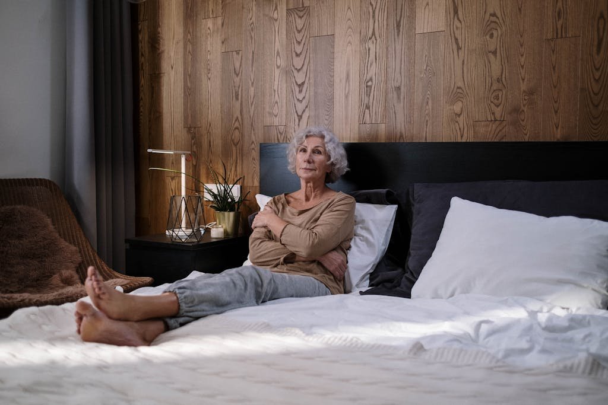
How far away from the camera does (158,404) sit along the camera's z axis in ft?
3.03

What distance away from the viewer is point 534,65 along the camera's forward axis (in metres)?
2.28

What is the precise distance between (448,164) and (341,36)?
0.94 m

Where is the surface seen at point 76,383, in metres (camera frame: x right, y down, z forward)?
(-0.46, 0.37, 1.01)

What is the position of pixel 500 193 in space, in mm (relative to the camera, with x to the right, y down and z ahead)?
(798, -36, 2020)

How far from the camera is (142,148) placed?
11.3ft

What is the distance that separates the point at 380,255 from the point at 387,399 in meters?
1.31

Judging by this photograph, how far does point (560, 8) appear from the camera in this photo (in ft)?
7.29

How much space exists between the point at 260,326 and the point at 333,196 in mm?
991

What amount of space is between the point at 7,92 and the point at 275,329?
2348 mm

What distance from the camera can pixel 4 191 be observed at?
2633 millimetres

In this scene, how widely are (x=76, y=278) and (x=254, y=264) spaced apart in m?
0.99

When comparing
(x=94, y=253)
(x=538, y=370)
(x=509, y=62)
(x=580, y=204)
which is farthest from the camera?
(x=94, y=253)

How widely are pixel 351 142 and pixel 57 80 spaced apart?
1.84 m

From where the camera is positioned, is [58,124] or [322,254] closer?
[322,254]

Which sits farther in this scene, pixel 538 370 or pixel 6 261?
pixel 6 261

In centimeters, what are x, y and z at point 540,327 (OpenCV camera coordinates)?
(62, 32, 130)

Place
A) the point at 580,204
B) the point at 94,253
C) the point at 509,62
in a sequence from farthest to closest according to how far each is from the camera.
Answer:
1. the point at 94,253
2. the point at 509,62
3. the point at 580,204

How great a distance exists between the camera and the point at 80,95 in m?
2.95

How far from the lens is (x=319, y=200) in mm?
2342

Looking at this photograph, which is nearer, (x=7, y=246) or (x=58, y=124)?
(x=7, y=246)

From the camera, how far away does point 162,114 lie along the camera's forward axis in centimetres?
335

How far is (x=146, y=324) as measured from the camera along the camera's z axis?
1.36m
